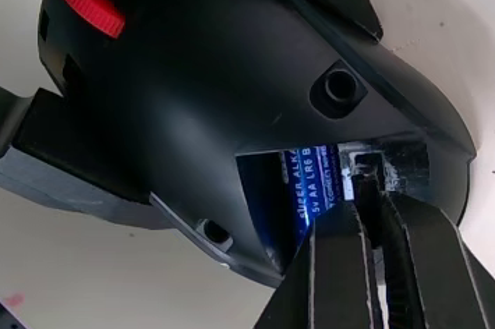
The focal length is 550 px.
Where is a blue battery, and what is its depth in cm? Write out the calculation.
Position in the image: (310, 170)
Edges: (292, 197), (342, 189)
Size in pixels = sqrt((342 - 292)^2 + (197 - 189)^2) = 51 px
Actual size: about 1.1 cm
Depth = focal length * actual size / size in pixels = 550 * 1.1 / 51 = 11.9 cm
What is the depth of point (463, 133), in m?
0.120
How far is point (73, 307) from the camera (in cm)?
17.4
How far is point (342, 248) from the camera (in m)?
0.080
